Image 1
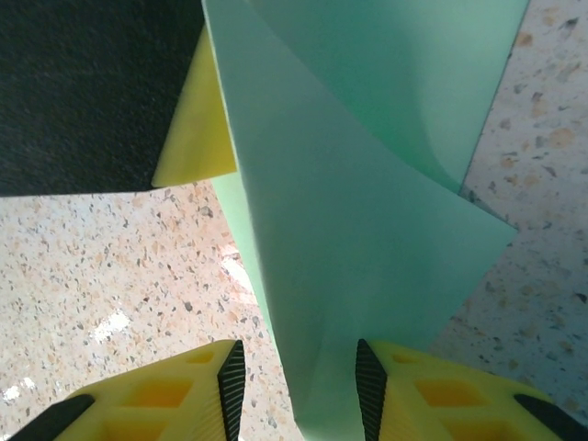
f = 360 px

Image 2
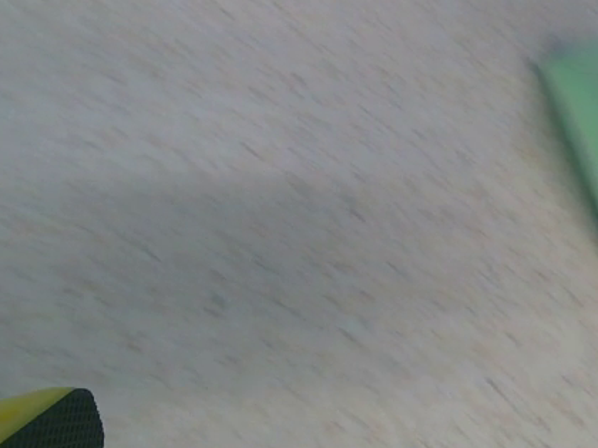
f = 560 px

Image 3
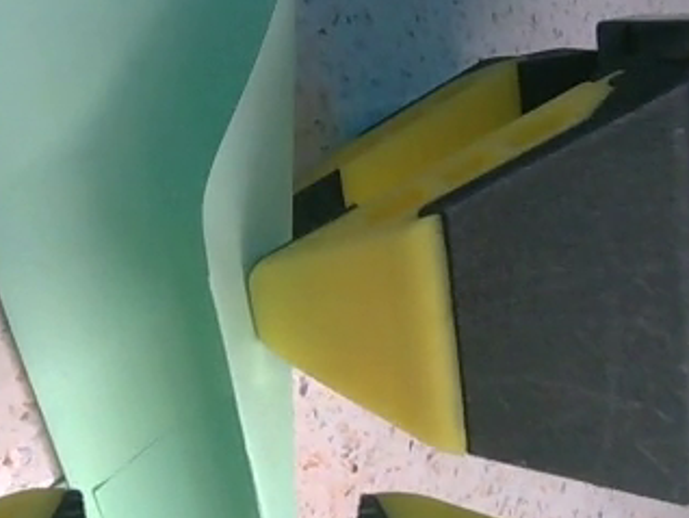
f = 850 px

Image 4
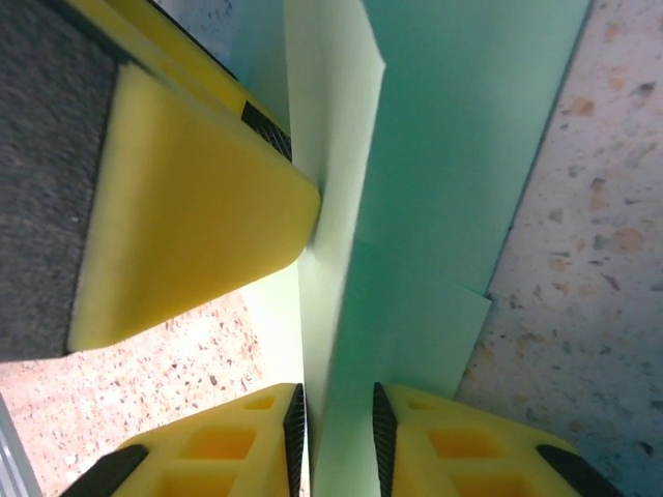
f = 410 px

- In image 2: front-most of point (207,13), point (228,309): Point (228,309)
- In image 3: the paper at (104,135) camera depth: 145 mm
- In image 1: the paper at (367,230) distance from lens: 88 mm
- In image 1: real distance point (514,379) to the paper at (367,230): 50 mm
